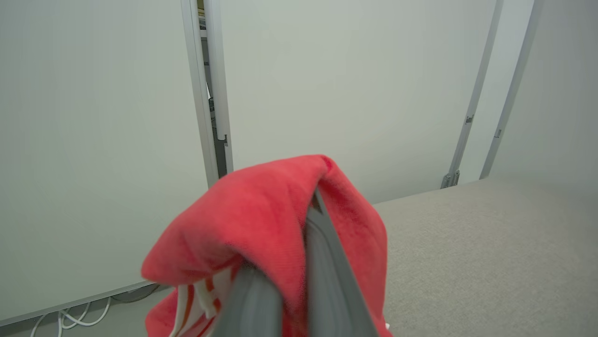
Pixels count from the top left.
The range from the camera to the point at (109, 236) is 57.6 cm.
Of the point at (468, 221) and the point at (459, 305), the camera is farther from the point at (468, 221).
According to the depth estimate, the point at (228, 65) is 54.4 cm from the camera.
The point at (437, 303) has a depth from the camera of 31.5 cm.
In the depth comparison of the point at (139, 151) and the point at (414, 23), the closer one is the point at (139, 151).
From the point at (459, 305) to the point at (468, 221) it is 24.4 cm.
